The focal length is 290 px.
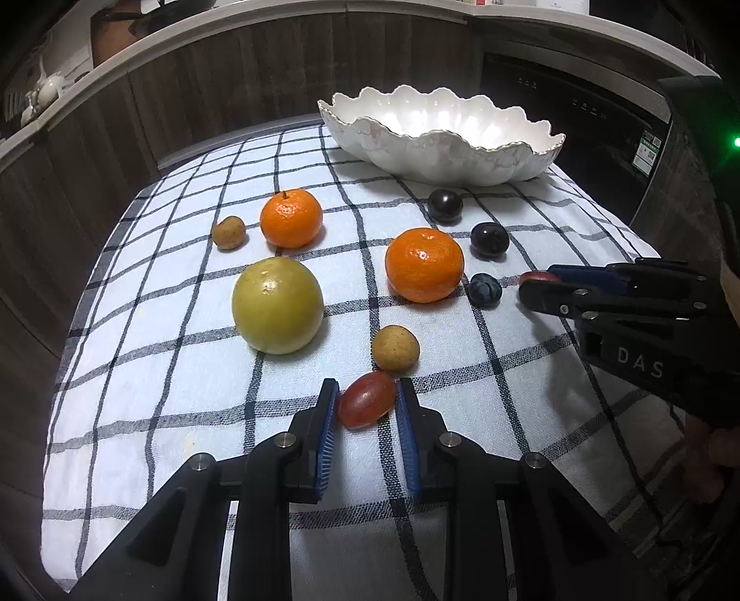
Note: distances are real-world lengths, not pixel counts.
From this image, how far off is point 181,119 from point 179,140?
66 millimetres

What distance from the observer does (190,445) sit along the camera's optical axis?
0.362 feet

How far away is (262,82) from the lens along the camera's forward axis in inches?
20.31

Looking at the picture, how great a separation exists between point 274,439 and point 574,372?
15.5 centimetres

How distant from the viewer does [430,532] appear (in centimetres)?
8.8

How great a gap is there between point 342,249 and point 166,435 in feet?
0.54

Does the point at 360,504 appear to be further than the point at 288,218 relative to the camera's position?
No

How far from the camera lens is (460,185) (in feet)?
0.79

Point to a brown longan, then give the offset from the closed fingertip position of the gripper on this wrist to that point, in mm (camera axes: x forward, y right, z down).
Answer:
[396,349], offset (-6, 13, -19)

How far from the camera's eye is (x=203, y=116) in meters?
0.53

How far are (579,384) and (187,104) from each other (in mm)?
913

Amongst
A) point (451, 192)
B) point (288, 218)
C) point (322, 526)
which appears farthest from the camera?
point (451, 192)

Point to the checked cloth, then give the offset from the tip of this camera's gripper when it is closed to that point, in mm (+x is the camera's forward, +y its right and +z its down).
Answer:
[185,416], offset (-10, -94, 19)

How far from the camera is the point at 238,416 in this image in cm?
12.2

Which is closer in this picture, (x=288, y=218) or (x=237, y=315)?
(x=237, y=315)

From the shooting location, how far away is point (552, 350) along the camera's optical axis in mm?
139

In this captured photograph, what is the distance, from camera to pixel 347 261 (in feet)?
0.62

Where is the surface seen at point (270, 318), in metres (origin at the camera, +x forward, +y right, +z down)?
(0.119, -0.042, 0.001)

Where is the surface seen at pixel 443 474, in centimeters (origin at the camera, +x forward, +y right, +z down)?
(6.4, 2.0, 4.2)

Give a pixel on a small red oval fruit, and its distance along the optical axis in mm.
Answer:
(366, 407), 110 mm
